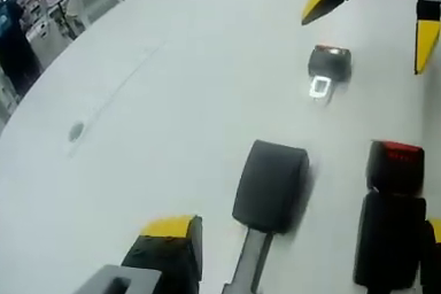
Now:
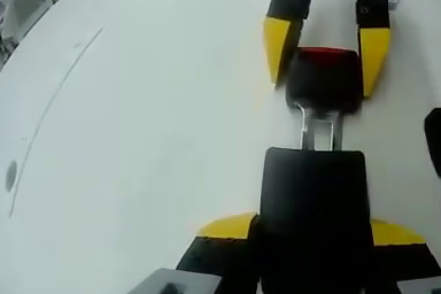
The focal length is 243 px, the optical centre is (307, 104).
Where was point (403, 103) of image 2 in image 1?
[362, 134]
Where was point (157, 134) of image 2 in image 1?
[198, 125]
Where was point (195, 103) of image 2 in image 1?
[226, 111]
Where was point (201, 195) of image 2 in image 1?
[214, 164]
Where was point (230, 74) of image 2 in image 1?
[252, 95]
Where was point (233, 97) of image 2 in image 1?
[250, 111]
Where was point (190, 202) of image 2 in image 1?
[206, 166]
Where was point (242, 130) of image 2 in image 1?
[249, 132]
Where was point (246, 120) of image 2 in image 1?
[253, 126]
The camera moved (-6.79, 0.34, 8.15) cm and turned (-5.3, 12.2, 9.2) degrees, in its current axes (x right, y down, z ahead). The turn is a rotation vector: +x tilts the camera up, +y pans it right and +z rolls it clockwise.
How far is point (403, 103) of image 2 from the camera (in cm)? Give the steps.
Same point in image 1: (362, 134)
Lens distortion: too large to triangulate
Depth ≈ 17.7 cm
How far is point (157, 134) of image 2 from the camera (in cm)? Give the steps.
Same point in image 1: (198, 125)
Lens distortion: too large to triangulate
Depth ≈ 15.4 cm
